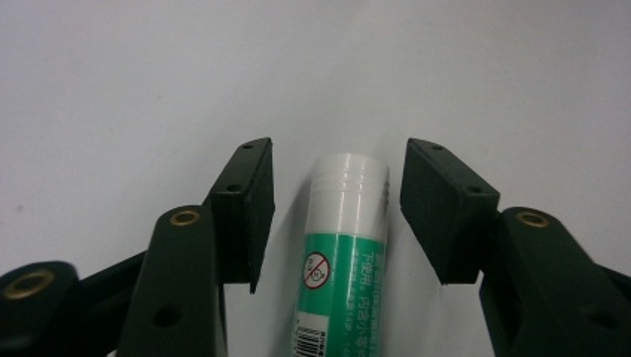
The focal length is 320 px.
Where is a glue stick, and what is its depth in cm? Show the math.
Pixel: (338, 307)
Opposite edges: (304, 254), (385, 259)
Apparent size = sqrt((385 - 304)**2 + (259 - 254)**2) = 81 px
True size ~ 2.3 cm
Distance = focal length * true size / apparent size = 320 * 2.3 / 81 = 9.1 cm
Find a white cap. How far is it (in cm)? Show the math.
Pixel: (348, 176)
Opposite edges: (311, 191), (387, 200)
Apparent size = sqrt((387 - 311)**2 + (200 - 191)**2) = 77 px
True size ~ 2.4 cm
Distance = focal length * true size / apparent size = 320 * 2.4 / 77 = 10.0 cm
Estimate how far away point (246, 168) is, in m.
0.084
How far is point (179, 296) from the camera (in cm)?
5.1
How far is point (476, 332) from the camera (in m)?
0.103
